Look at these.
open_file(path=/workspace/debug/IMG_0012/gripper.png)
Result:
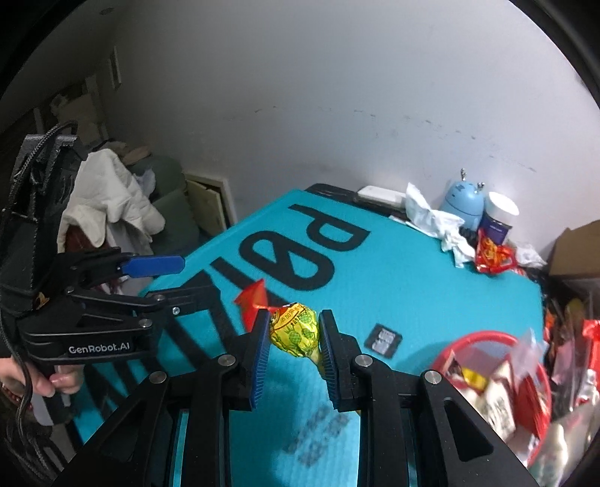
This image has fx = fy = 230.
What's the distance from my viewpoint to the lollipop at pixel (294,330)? 0.105 m
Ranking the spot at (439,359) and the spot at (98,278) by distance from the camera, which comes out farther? the spot at (439,359)
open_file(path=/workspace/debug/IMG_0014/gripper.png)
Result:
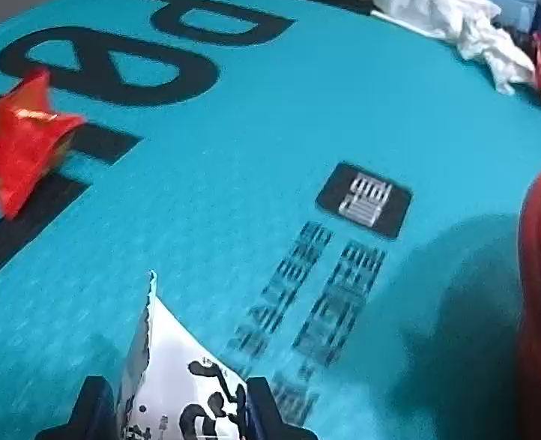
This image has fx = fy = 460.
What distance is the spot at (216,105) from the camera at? 0.247 m
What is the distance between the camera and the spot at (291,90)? 0.267 m
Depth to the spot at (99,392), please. 0.090 m
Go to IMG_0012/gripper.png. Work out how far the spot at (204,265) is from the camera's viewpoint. 0.361 m
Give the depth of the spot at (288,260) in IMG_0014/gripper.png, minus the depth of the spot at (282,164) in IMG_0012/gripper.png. -0.466 m
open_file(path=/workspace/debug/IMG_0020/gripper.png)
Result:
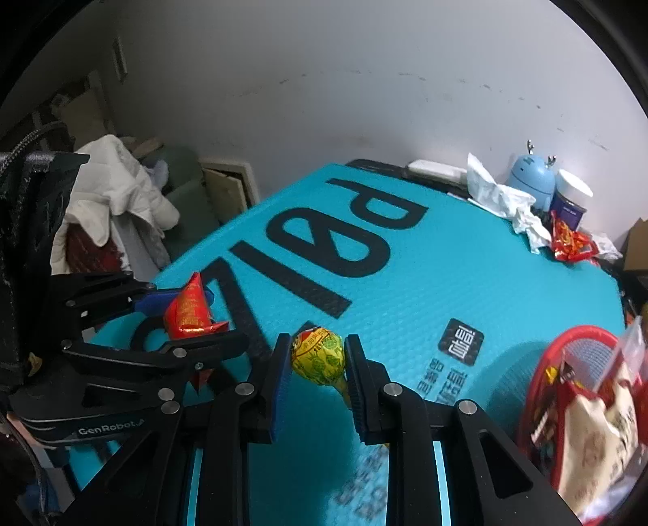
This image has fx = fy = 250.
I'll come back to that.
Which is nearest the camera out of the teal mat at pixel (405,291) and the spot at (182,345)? the spot at (182,345)
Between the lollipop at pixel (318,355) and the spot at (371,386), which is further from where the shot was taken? the lollipop at pixel (318,355)
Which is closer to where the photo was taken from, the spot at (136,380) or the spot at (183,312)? the spot at (136,380)
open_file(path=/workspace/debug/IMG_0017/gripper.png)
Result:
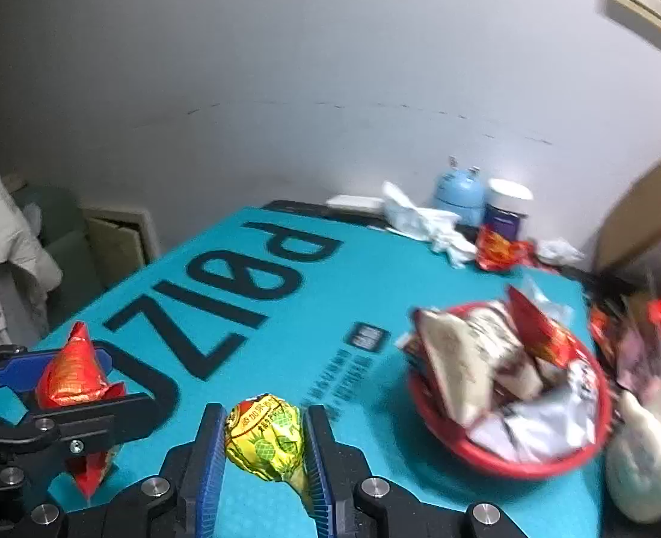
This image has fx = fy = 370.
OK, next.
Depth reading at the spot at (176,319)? 0.395 m
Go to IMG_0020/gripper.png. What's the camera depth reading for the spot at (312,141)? 0.564 m
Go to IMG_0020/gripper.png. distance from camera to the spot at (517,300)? 0.205 m
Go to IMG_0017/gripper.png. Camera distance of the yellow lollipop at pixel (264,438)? 0.098 m
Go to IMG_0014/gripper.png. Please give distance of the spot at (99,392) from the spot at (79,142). 0.157 m
